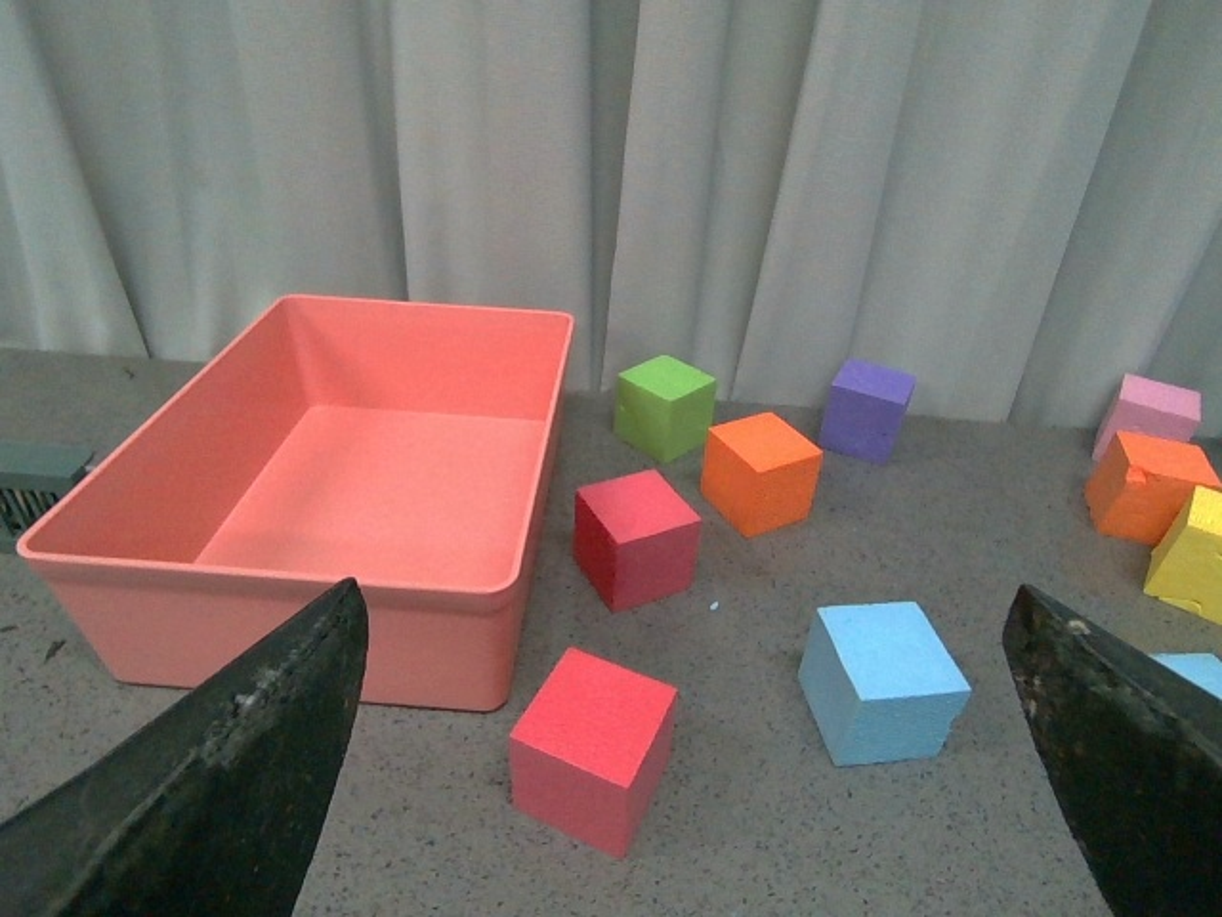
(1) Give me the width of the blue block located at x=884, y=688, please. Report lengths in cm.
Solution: 8.4 cm
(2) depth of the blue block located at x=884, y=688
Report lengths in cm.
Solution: 37.8 cm
